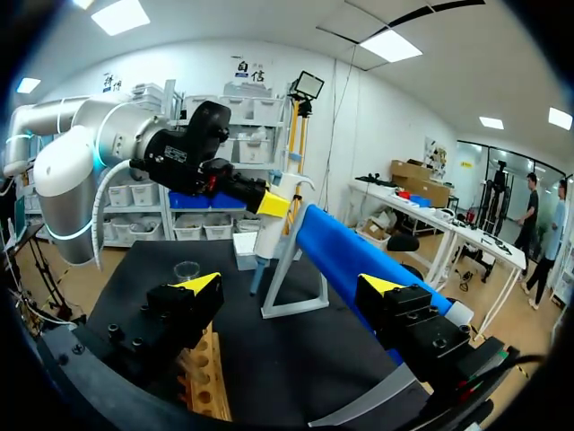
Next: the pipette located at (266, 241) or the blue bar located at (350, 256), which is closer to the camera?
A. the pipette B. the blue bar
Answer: B. the blue bar
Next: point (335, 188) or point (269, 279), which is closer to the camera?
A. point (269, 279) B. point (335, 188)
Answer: A. point (269, 279)
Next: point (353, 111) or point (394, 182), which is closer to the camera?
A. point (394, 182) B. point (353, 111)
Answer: B. point (353, 111)
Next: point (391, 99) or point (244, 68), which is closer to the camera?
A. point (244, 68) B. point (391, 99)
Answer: A. point (244, 68)
